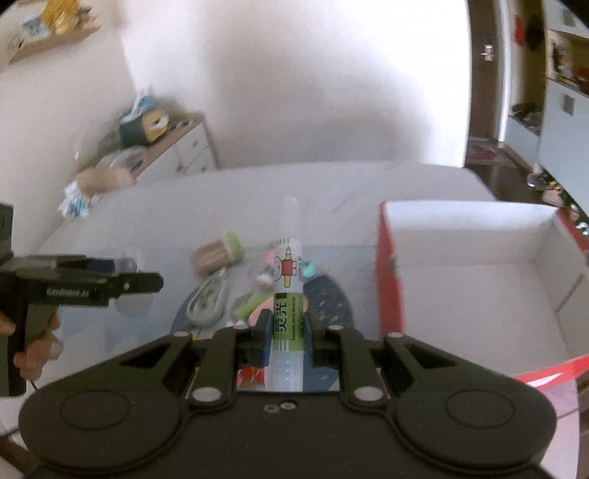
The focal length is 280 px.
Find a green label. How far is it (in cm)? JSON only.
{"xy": [287, 336], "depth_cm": 12.5}
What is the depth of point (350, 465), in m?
0.037
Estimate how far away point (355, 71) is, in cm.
92.0
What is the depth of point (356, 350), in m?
0.080
